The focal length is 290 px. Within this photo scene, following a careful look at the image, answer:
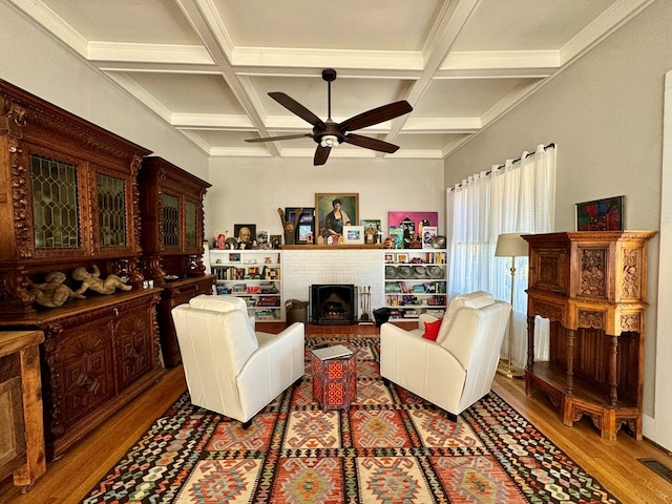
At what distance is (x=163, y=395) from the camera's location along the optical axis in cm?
286

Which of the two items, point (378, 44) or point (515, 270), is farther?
point (515, 270)

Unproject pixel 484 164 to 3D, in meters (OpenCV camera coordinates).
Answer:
(2.10, -1.24, 4.16)

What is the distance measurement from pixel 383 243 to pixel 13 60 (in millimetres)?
4854

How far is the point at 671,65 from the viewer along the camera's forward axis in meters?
1.91

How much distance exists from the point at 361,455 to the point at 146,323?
7.84ft

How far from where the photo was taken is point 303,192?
5.52m

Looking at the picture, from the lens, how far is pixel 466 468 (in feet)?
6.21

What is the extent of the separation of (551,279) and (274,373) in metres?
2.49

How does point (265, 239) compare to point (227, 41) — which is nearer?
point (227, 41)

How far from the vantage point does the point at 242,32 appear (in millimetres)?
2451

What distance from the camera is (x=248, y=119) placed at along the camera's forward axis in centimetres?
409

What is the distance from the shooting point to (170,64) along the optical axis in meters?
2.64

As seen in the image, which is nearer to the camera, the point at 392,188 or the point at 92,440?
the point at 92,440

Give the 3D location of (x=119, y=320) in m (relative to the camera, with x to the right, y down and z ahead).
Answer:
(-1.90, 0.60, 2.58)

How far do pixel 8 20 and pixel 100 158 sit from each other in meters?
0.98

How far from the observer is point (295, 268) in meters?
5.32

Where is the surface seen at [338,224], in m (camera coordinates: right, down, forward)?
(0.05, -0.52, 5.55)

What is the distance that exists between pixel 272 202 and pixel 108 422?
3.93m

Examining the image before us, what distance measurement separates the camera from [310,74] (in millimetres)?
2812

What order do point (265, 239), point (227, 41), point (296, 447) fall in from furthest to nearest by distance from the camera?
point (265, 239) → point (227, 41) → point (296, 447)

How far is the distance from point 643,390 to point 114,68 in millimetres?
5069

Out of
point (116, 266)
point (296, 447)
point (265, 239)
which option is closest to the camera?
point (296, 447)
